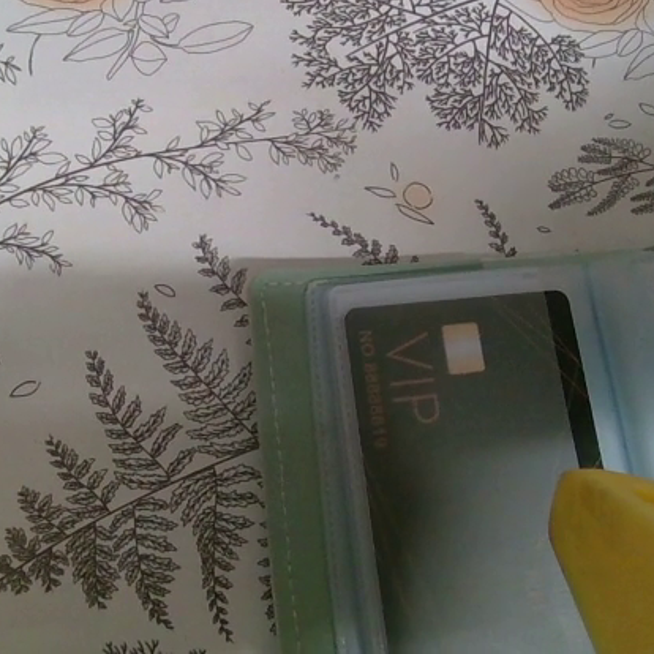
Q: Sideways move to line up with the black VIP credit card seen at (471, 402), please.
1) left: 0.048 m 2) right: 0.048 m
A: 2
Q: How much reach is still needed along the approach axis to get level with the black VIP credit card?
1) 0.092 m 2) 0.060 m 3) 0.039 m 4) 0.140 m
A: 3
